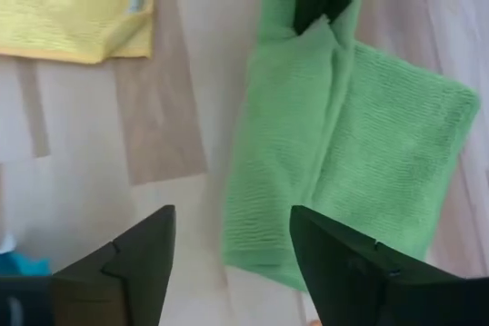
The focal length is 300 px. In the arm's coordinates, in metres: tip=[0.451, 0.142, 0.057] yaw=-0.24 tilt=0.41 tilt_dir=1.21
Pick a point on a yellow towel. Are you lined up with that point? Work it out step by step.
Yellow towel: at (80, 31)
Spot straight below the gripper: (215, 201)
Gap right in the picture: about -0.081 m
Gap up in the picture: about 0.102 m
Picture right, in the arm's axes = (cos(yaw), sin(yaw)) = (cos(-0.24), sin(-0.24)) = (0.971, -0.238)
Picture up, in the arm's axes = (-sin(yaw), cos(yaw)) = (0.238, 0.971)
Move = gap right * picture right + gap up * picture up = -0.081 * (0.971, -0.238) + 0.102 * (0.238, 0.971) = (-0.054, 0.118) m
Target = tip + move = (0.451, 0.142) + (-0.054, 0.118) = (0.397, 0.260) m
Length of the move = sqrt((-0.054)^2 + 0.118^2) = 0.130 m
Lined up (within 0.02 m)? 0.130 >= 0.02, so no
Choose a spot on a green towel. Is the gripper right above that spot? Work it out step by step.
Green towel: at (354, 123)
Spot straight below the gripper: (215, 201)
Gap right in the picture: about 0.092 m
Gap up in the picture: about 0.051 m
Picture right, in the arm's axes = (cos(yaw), sin(yaw)) = (cos(-0.24), sin(-0.24)) = (0.971, -0.238)
Picture up, in the arm's axes = (-sin(yaw), cos(yaw)) = (0.238, 0.971)
Move = gap right * picture right + gap up * picture up = 0.092 * (0.971, -0.238) + 0.051 * (0.238, 0.971) = (0.101, 0.028) m
Target = tip + move = (0.451, 0.142) + (0.101, 0.028) = (0.552, 0.170) m
Length of the move = sqrt(0.101^2 + 0.028^2) = 0.105 m
Lined up (within 0.02 m)? 0.105 >= 0.02, so no
